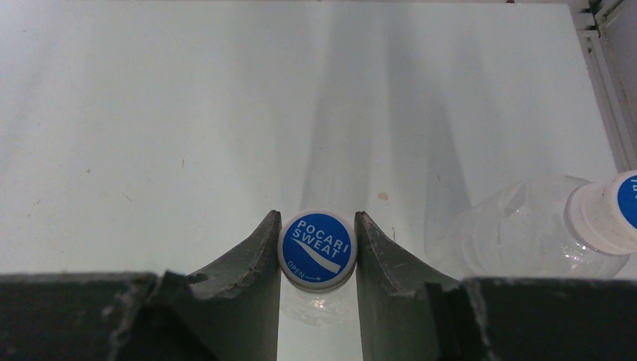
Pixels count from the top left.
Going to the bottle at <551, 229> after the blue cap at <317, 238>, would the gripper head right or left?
right
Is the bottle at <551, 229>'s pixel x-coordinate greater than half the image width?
yes
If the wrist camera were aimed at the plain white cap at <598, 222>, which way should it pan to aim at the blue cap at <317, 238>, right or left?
left
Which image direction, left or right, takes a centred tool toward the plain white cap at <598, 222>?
right
